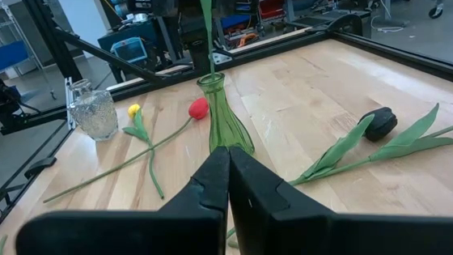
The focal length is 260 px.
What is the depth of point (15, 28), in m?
3.91
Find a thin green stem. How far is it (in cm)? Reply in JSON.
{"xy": [174, 134], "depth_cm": 48.8}
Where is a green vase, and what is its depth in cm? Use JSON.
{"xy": [228, 132], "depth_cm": 34.3}
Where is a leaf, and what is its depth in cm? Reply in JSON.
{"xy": [346, 142], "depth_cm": 30.2}
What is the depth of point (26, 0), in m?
0.63
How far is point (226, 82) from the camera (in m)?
0.65
